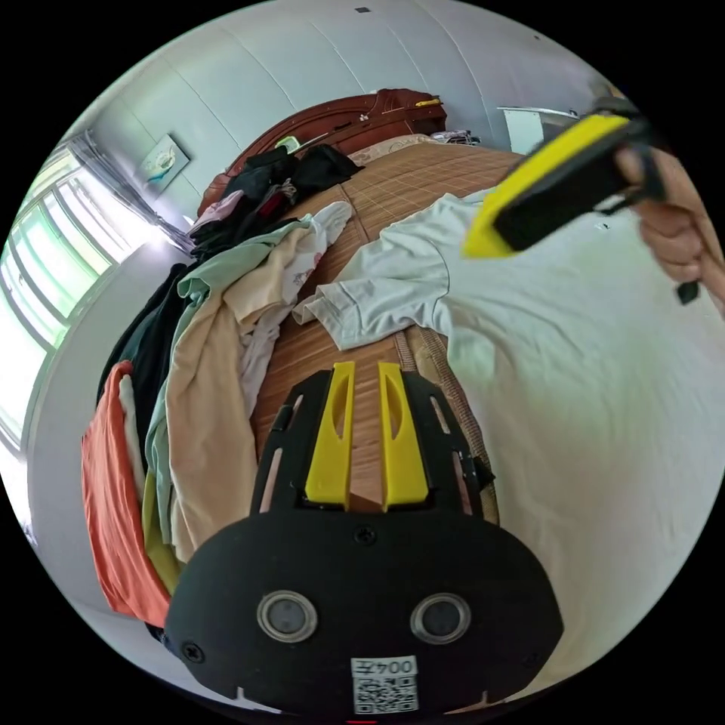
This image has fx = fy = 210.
point x=382, y=205 depth (m) ... 0.530
3D dist point x=294, y=281 to point x=344, y=333 (m) ... 0.167
point x=294, y=377 depth from viewpoint (m) ... 0.313
